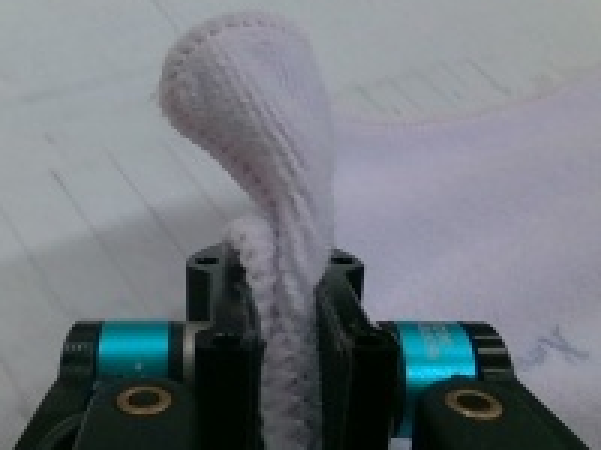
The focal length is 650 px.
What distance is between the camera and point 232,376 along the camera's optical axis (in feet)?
0.269

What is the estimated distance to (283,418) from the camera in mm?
90

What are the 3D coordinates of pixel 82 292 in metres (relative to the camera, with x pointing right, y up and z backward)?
(-0.056, -0.017, -0.161)

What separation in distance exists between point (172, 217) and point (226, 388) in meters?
0.114

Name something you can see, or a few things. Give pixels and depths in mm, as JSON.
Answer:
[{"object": "cloth", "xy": [497, 208], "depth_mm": 213}]

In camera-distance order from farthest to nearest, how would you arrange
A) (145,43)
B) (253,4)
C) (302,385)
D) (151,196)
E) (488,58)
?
1. (488,58)
2. (253,4)
3. (145,43)
4. (151,196)
5. (302,385)

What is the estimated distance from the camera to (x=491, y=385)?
0.079m

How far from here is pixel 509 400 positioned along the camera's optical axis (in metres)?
0.076

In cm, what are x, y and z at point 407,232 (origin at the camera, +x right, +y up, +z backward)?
(2.9, -0.2, -19.2)

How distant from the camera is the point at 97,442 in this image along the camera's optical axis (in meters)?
0.062

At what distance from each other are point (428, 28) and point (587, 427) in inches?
8.55

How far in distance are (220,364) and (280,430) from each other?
15mm

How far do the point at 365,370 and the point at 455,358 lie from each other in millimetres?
14

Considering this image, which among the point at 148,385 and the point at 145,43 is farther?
the point at 145,43

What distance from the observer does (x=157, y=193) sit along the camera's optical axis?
19.4 cm

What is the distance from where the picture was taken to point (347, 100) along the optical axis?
0.876 feet

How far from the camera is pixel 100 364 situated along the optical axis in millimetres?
83

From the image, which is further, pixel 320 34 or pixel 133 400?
pixel 320 34
